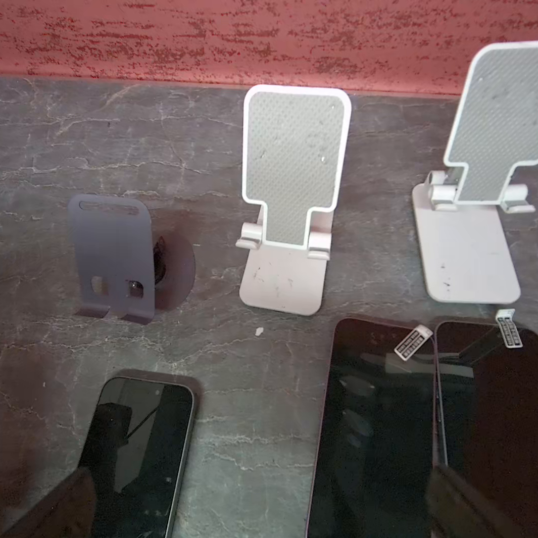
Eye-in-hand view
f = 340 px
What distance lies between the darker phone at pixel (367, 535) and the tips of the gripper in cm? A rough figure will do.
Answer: Estimated at 15 cm.
